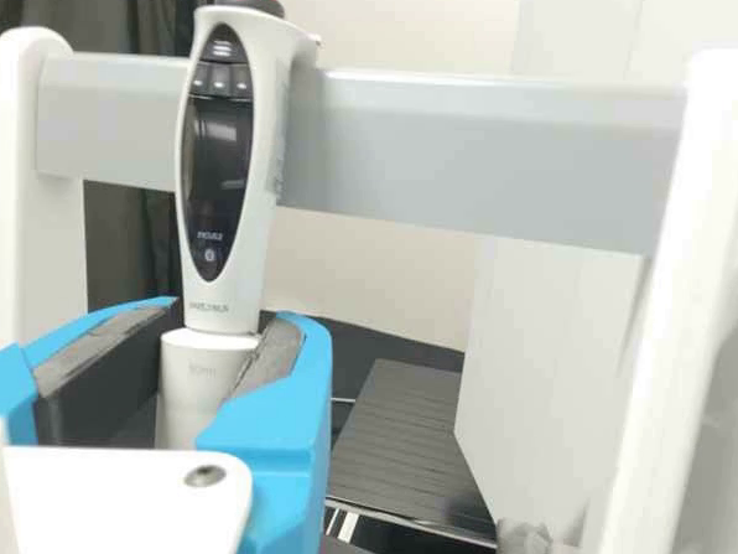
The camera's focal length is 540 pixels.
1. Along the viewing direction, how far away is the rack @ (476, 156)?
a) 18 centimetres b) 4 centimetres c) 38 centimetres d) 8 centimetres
a) 18 centimetres
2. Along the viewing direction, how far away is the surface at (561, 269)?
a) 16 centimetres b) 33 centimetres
b) 33 centimetres
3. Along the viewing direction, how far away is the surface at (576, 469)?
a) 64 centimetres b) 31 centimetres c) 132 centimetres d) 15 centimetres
b) 31 centimetres
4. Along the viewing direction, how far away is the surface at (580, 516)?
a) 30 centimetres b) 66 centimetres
a) 30 centimetres
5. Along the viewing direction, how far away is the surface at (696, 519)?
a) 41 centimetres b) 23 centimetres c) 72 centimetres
b) 23 centimetres
